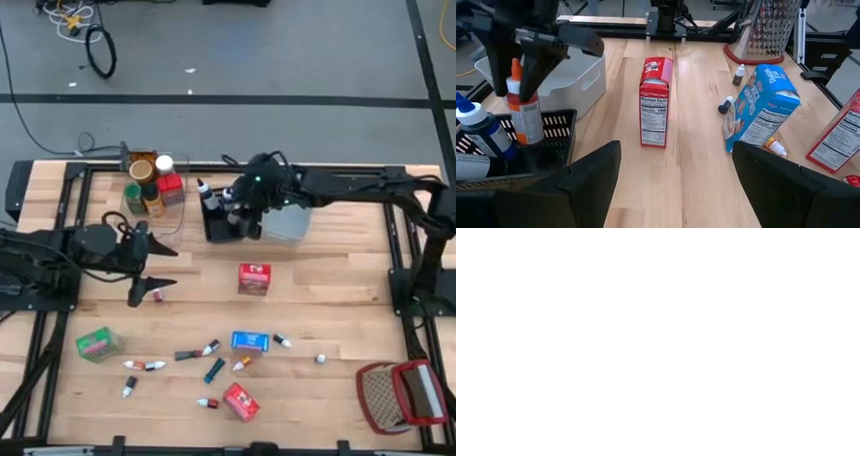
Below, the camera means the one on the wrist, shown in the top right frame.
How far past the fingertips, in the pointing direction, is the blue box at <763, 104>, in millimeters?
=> 139
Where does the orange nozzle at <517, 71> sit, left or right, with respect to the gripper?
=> left
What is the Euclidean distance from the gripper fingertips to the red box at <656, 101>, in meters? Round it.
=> 0.16
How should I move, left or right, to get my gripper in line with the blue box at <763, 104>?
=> right
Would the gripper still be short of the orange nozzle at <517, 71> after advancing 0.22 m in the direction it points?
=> No.
